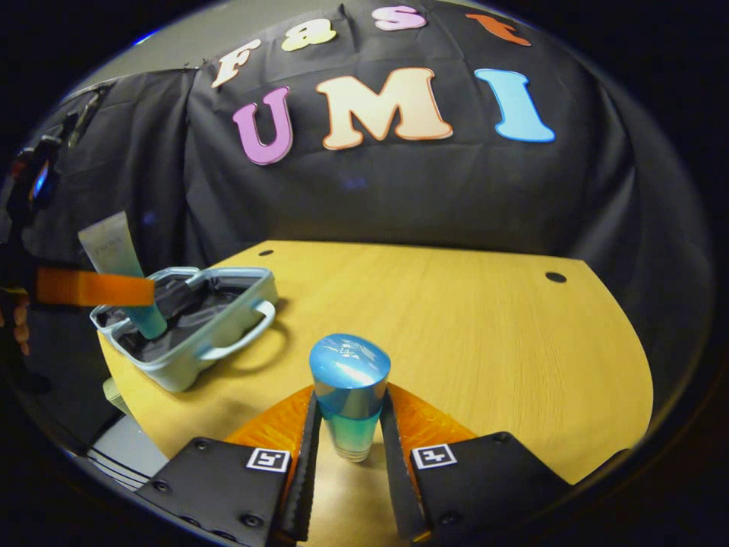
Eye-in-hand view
farther object (the spot at (276, 337) | the spot at (389, 254)) = The spot at (389, 254)
real distance the spot at (389, 254) to the spot at (435, 119) = 46 centimetres
sensor-to-spot at (435, 119) distance = 51 centimetres
distance between the spot at (424, 354) and the spot at (276, 337) = 24 centimetres
viewer distance to the spot at (323, 197) = 75 centimetres
